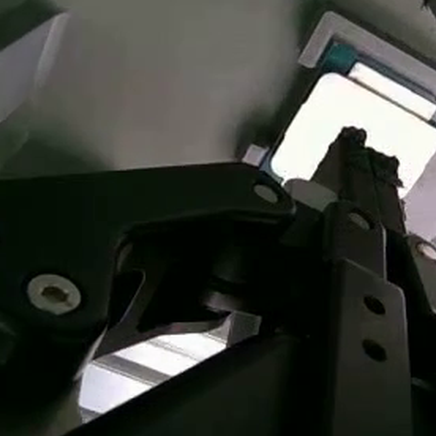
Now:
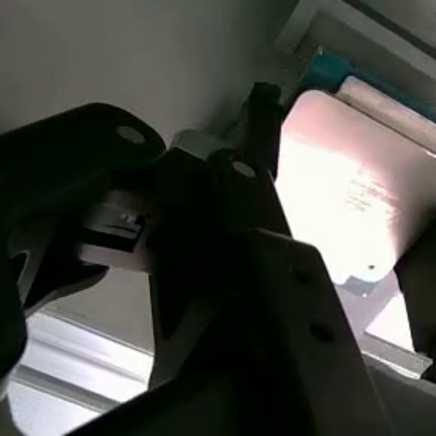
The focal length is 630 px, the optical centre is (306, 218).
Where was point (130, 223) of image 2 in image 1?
moved
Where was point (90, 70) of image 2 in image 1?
[144, 85]
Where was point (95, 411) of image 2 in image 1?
[145, 383]
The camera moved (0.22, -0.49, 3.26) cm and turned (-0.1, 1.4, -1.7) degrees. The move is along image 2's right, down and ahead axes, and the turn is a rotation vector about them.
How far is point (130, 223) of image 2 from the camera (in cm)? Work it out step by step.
Match in image 1: it moved, so can't triangulate
Depth by eye ≈ 10.4 cm
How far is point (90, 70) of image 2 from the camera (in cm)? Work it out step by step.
Match in image 1: (144, 85)
Lens distortion: small
With the camera's turn undone = (144, 85) rotated by (0.1, -1.4, 1.7) degrees = (131, 78)
Disparity in x = 131 - 90 = 41 px
Pixels from centre = 131 - 306 = -175 px
Depth = (focal length · move right - pixels from centre · move ahead) / disparity = (630 · 0.22 - (-175) · 3.26) / 41 = (138.6 - (-570.5)) / 41 = 709.1 / 41 = 17.3 cm
